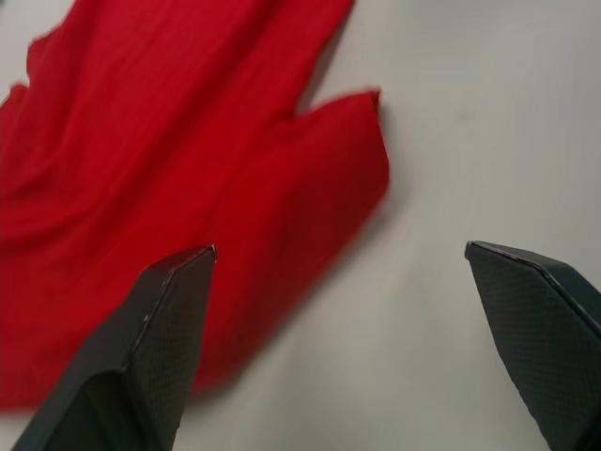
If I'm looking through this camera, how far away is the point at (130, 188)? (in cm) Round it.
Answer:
It's roughly 19cm from the lens.
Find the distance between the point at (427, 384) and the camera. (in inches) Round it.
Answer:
Roughly 4in.
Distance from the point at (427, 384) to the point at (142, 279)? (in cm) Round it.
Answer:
It comes to 9cm.
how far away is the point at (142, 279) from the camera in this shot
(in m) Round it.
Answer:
I'd estimate 0.07m.
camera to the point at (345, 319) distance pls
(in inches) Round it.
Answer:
5in.
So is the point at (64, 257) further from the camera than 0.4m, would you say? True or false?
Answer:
False.
